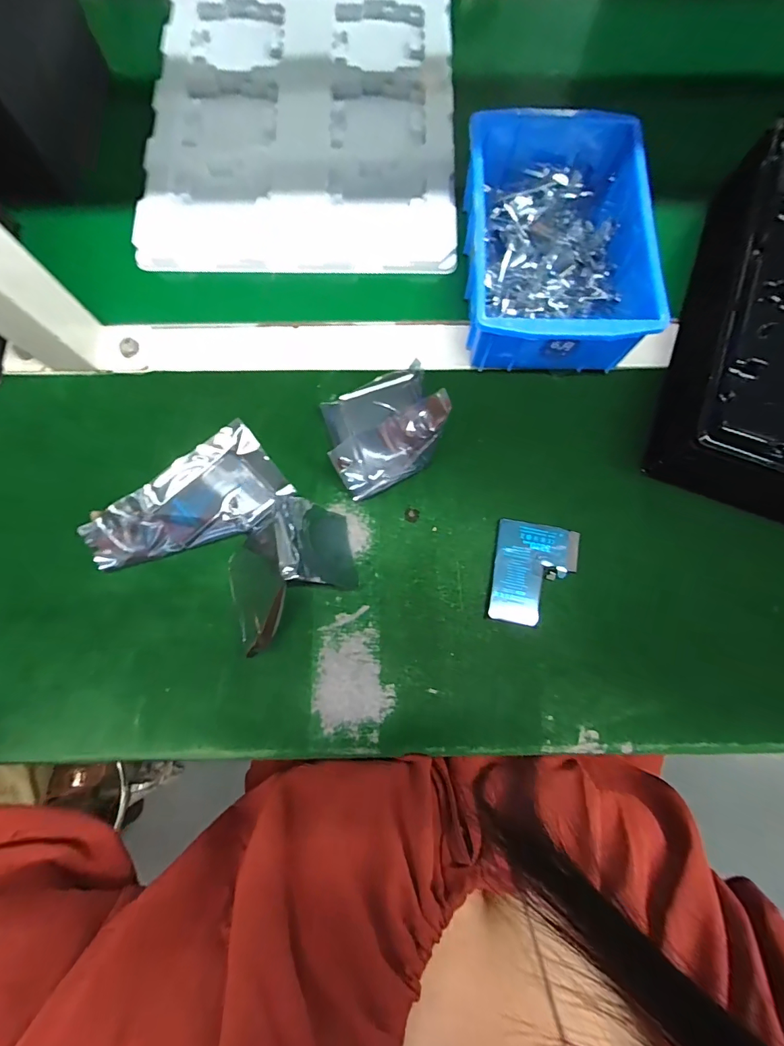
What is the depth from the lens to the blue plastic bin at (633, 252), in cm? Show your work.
Opposite edges: (566, 110), (566, 371)
Actual size parallel to the image plane ≈ 20.8 cm
Size in the image = 371 - 110 = 261 px
Focal length ≈ 420 px
Distance from the camera = focal length * actual size / size in the image = 420 * 20.8 / 261 = 33.5 cm
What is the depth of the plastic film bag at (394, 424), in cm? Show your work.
Opposite edges: (328, 458), (450, 400)
Actual size parallel to the image plane ≈ 10.2 cm
Size in the image = sqrt((450 - 328)^2 + (458 - 400)^2) = 135 px
Distance from the camera = focal length * actual size / size in the image = 420 * 10.2 / 135 = 31.7 cm
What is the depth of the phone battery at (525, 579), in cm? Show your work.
Opposite edges: (540, 524), (523, 626)
Actual size parallel to the image plane ≈ 7.6 cm
Size in the image = sqrt((540 - 523)^2 + (626 - 524)^2) = 103 px
Distance from the camera = focal length * actual size / size in the image = 420 * 7.6 / 103 = 31.0 cm
